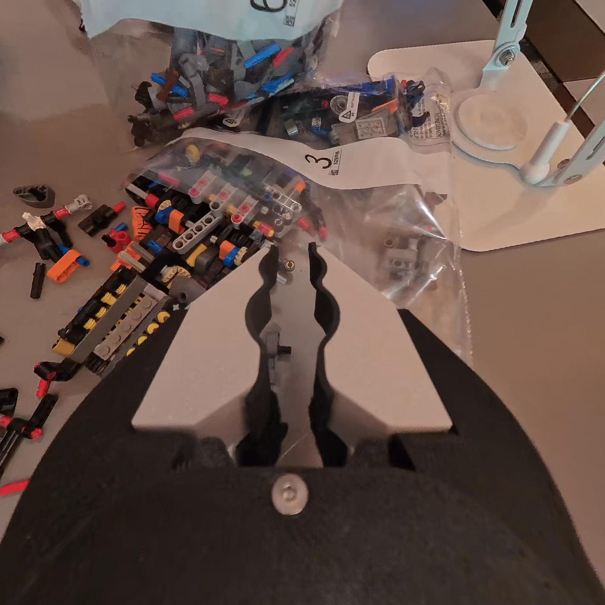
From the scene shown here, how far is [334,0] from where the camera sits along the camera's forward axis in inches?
6.82

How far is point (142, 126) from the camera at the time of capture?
229mm

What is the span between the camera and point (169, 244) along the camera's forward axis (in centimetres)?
20.2

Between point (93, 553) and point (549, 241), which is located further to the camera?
point (549, 241)

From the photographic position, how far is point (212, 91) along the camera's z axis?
207mm

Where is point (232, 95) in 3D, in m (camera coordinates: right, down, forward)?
(-0.051, -0.151, 0.212)

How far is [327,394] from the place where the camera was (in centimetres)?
7.3

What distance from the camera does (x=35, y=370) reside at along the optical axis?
0.539ft

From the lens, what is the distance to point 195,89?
0.206 metres

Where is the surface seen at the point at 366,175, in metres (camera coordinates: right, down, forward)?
(0.042, -0.087, 0.205)

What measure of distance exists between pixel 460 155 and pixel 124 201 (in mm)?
275

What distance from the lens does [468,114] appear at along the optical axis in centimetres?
26.4

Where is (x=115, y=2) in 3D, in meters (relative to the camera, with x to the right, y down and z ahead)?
(-0.102, -0.164, 0.153)

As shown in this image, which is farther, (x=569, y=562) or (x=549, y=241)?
(x=549, y=241)

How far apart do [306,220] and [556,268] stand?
0.192 m

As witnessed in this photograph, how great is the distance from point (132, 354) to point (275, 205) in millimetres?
149

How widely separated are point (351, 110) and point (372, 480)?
0.258 metres

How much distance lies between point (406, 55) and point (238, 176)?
23.9 centimetres

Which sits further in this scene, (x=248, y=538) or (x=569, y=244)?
(x=569, y=244)

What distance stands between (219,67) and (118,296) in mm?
161

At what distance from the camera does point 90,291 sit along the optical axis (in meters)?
0.203
